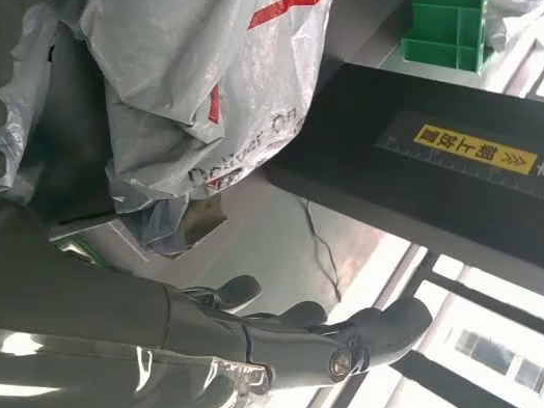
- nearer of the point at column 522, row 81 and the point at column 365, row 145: The point at column 365, row 145.
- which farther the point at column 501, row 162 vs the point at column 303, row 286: The point at column 303, row 286.
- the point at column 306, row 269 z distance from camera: 592 mm.
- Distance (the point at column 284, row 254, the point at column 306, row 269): 65 mm.
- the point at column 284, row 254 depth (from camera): 541 mm.
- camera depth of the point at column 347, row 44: 438 mm.
